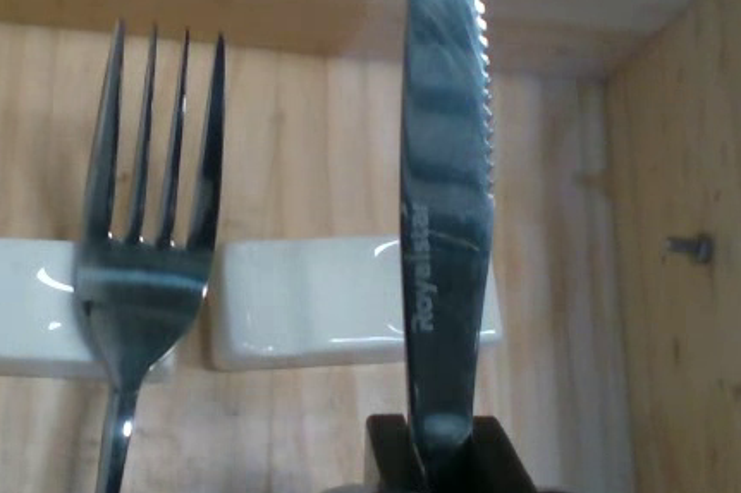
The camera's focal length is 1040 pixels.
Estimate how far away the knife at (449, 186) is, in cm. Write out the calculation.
Real size ≈ 1.4 cm
Edge pixels: (401, 186), (490, 186)
Size in the image = 490 - 401 = 89 px
Depth = focal length × real size / size in the image = 1040 × 1.4 / 89 = 16.4 cm
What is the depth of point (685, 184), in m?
0.27
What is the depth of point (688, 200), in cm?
26.5
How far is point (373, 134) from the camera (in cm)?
29.6
